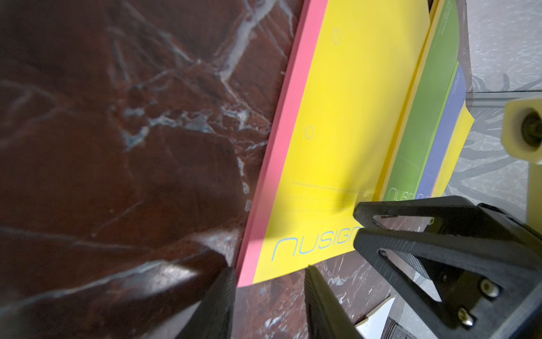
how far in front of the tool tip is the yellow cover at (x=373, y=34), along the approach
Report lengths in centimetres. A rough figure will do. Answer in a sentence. To be level with the yellow cover at (x=373, y=34), the gripper must still advance 8 cm.
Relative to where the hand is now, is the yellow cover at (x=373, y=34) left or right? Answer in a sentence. The side of the gripper that the yellow cover at (x=373, y=34) is on is the right.
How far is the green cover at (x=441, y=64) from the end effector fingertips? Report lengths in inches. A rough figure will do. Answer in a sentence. The distance separating the green cover at (x=441, y=64) from the fingertips is 11 in.
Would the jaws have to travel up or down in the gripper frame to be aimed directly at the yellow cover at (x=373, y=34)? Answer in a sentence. To aim directly at the yellow cover at (x=373, y=34), the end effector must shift, in its own frame, up.
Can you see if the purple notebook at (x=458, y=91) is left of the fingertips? no
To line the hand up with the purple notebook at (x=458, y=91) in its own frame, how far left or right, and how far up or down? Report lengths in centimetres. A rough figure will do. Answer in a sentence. The sideways and vertical offset from the gripper's axis to the purple notebook at (x=458, y=91) is 30 cm right and 5 cm up.
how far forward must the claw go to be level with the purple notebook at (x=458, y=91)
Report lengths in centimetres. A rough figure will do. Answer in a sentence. Moving straight along its axis, the tool tip reaches the level of the purple notebook at (x=458, y=91) after 26 cm.
